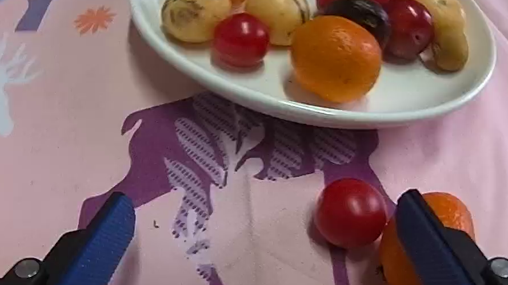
Assuming the red tomato at [350, 216] and the red fruit at [410, 19] were identical in real size, which would cover fewer pixels, the red tomato at [350, 216] or the red fruit at [410, 19]?
the red fruit
If they were matching objects, which would take up fewer pixels in this wrist-camera shot, the red tomato at [350, 216] or the red fruit at [410, 19]?
the red fruit
